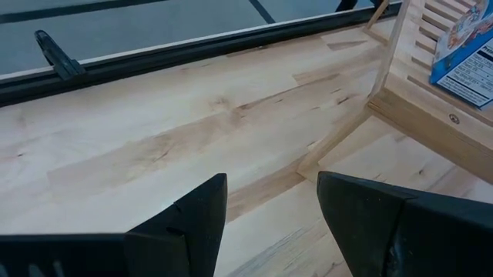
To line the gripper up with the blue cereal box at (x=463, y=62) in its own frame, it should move 5.5 in to the right and 1.9 in up.
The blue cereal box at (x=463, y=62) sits 6.7 in from the gripper's fingertips.
